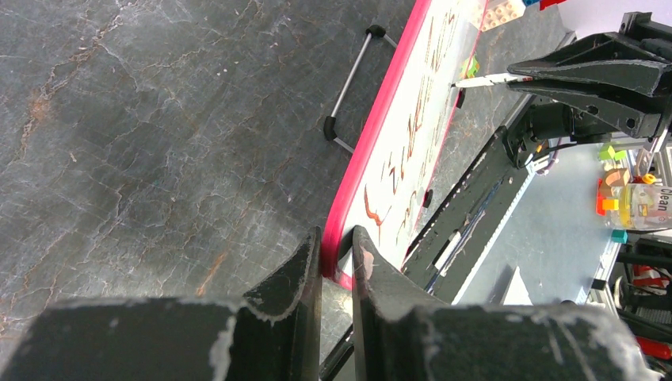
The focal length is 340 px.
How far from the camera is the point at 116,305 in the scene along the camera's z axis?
3.4cm

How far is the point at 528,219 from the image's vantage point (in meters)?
0.630

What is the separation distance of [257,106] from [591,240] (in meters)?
0.858

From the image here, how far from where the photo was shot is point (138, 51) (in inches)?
10.44

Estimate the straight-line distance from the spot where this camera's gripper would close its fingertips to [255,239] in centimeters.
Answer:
19.3

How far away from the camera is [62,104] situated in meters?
0.239

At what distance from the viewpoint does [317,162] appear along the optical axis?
0.362m

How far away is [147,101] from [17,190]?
103mm

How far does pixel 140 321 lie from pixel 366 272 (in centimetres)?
6.8

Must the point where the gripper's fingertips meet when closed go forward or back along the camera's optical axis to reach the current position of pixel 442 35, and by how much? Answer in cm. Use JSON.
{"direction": "forward", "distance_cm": 4.9}

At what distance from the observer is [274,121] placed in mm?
332

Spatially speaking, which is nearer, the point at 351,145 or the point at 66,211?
the point at 66,211

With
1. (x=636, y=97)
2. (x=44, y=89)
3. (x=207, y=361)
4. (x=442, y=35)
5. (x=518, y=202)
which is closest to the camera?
(x=207, y=361)

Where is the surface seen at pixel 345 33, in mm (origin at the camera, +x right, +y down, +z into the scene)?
(4, -176, 381)

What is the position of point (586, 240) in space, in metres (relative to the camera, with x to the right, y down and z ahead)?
(0.573, 0.115, 0.793)

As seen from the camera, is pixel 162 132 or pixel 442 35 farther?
pixel 162 132

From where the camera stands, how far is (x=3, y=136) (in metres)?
0.222

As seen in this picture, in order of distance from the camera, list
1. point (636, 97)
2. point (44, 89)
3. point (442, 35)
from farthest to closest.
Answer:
point (636, 97) → point (44, 89) → point (442, 35)

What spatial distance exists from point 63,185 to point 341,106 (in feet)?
0.841

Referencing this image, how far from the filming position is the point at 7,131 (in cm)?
22.3

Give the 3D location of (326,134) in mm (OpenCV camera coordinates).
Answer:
(-16, -61, 365)

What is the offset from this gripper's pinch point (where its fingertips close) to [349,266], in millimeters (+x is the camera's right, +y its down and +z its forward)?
(5, 11, -12)

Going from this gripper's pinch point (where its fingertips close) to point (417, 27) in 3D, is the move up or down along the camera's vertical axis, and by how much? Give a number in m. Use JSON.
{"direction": "up", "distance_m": 0.088}

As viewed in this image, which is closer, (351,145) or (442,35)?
(442,35)

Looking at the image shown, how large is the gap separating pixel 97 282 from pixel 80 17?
0.193 meters

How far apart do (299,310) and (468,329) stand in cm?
4.1

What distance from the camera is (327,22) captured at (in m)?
0.367
